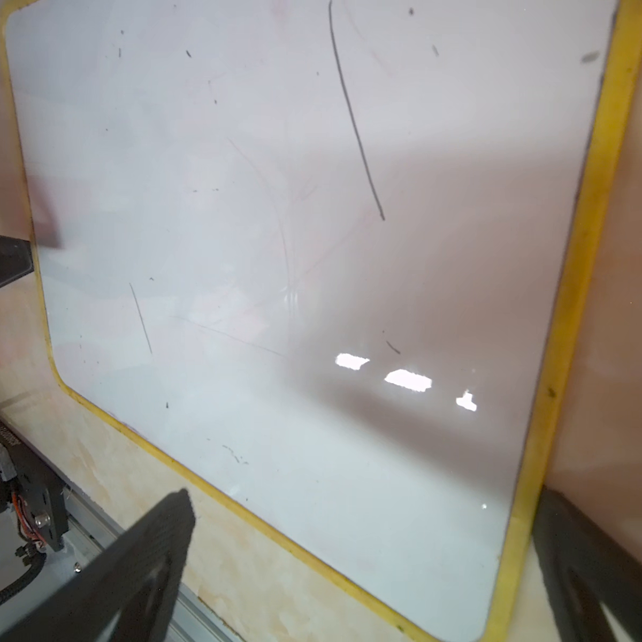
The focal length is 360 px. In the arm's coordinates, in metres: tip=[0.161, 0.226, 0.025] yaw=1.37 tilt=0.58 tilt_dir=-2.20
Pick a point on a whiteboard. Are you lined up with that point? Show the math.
Whiteboard: pixel (300, 242)
Where the gripper would land: (395, 469)
Error right in the picture ≈ -0.034 m
Error up in the picture ≈ 0.067 m
Picture right, in the arm's axes = (cos(yaw), sin(yaw)) = (cos(1.37), sin(1.37)) = (0.199, 0.980)
Picture up, in the arm's axes = (-sin(yaw), cos(yaw)) = (-0.980, 0.199)
Move = error right × picture right + error up × picture up = -0.034 × (0.199, 0.980) + 0.067 × (-0.980, 0.199) = (-0.072, -0.020) m
Goal = tip + move = (0.161, 0.226) + (-0.072, -0.020) = (0.089, 0.206) m
Distance to move = √((-0.072)² + (-0.020)²) = 0.075 m
Lined up (within 0.02 m)? 0.075 ≥ 0.02, so no
